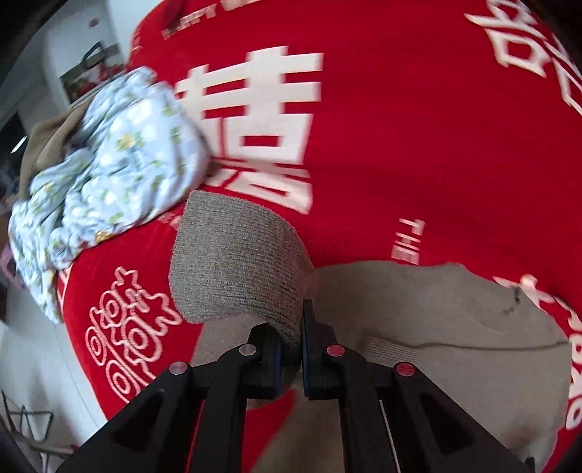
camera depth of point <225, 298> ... 3.3 in
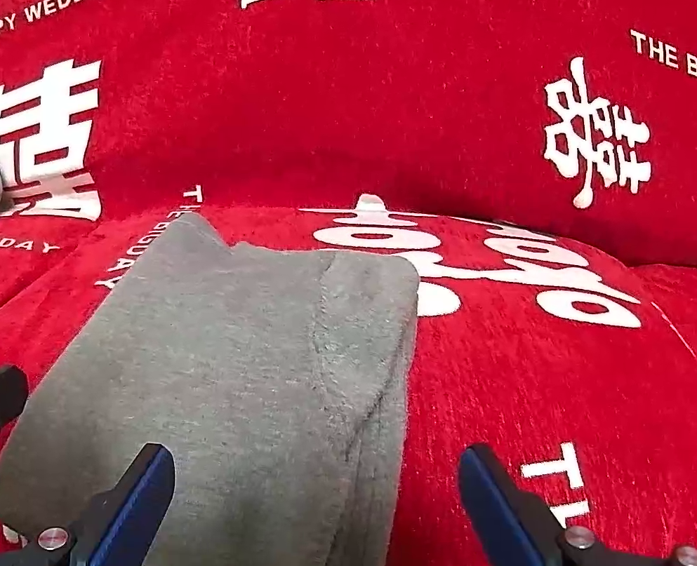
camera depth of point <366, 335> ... 10.8 in
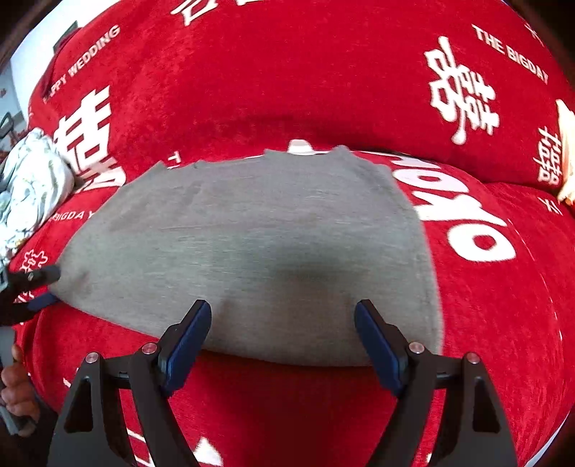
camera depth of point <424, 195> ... 9.0 in
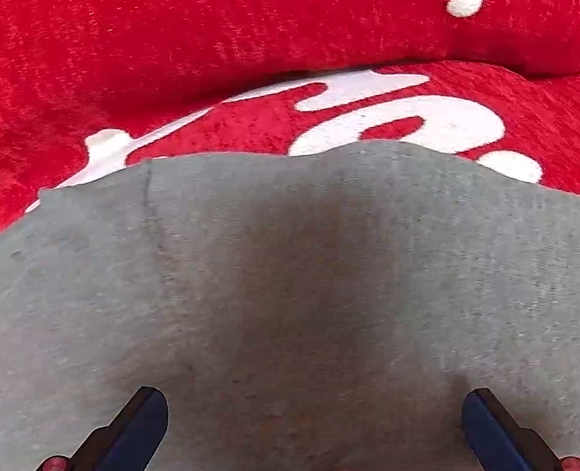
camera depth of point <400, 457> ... 3.8 in
